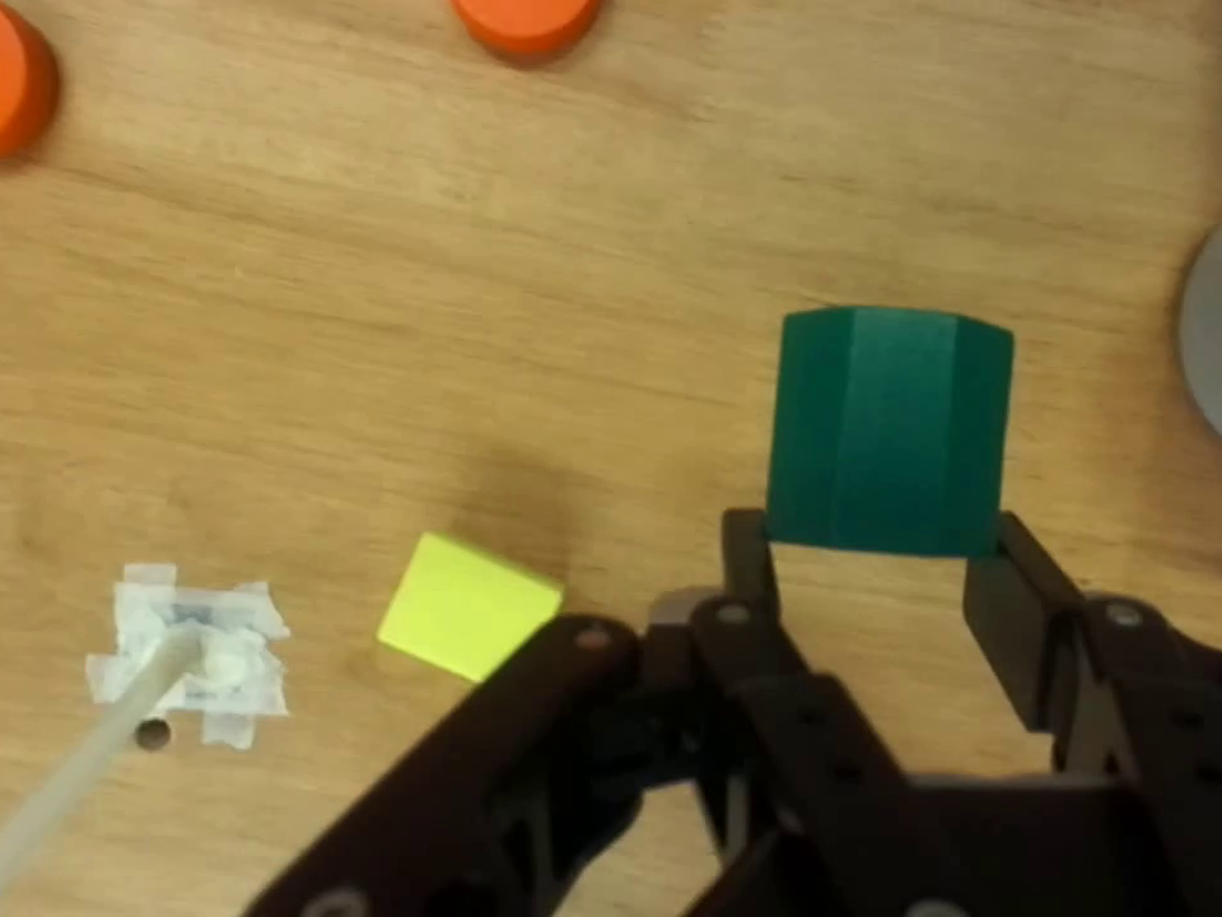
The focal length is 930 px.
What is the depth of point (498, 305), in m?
0.232
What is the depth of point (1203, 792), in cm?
8.5
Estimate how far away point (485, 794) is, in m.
0.091
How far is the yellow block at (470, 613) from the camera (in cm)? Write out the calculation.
True size ≈ 2.8 cm
Opposite edges: (447, 669), (495, 556)
Apparent size = √((495 − 447)² + (669 − 556)²) = 123 px
Depth = focal length × true size / apparent size = 930 × 2.8 / 123 = 21.2 cm
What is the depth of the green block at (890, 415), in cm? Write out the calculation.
True size ≈ 3.9 cm
Opposite edges: (878, 551), (900, 310)
Apparent size = √((900 − 878)² + (551 − 310)²) = 242 px
Depth = focal length × true size / apparent size = 930 × 3.9 / 242 = 15.0 cm
